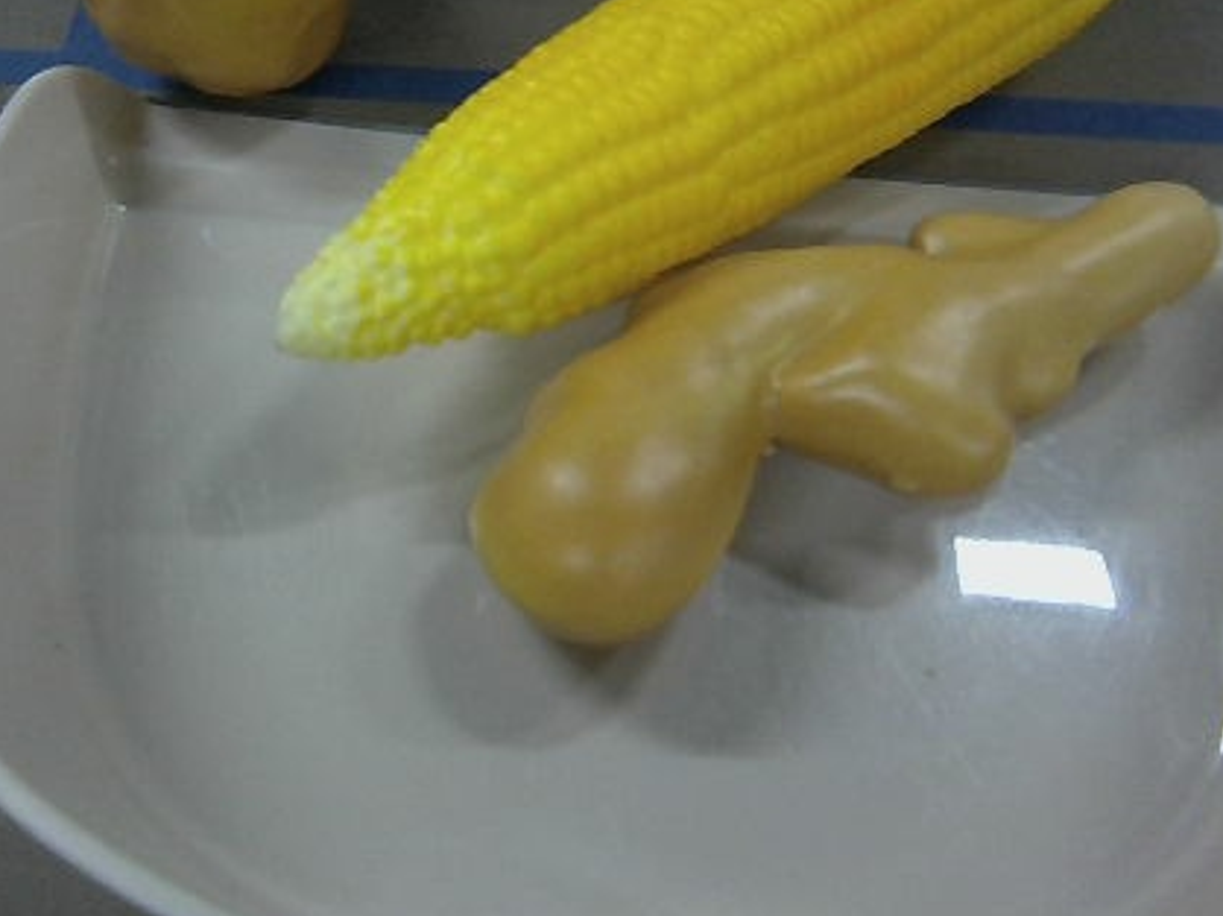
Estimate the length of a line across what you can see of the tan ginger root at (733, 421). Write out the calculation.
Actual size ≈ 12.5 cm
Opposite edges: (475, 534), (1212, 213)
Apparent size = √((1212 − 475)² + (534 − 213)²) = 804 px
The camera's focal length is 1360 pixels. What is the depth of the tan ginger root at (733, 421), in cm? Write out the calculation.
Depth = focal length × actual size / apparent size = 1360 × 12.5 / 804 = 21.1 cm
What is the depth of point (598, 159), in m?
0.210
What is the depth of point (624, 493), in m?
0.191
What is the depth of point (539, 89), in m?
0.216
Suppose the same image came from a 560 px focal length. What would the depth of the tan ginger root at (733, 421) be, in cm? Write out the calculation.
Depth = focal length × actual size / apparent size = 560 × 12.5 / 804 = 8.7 cm
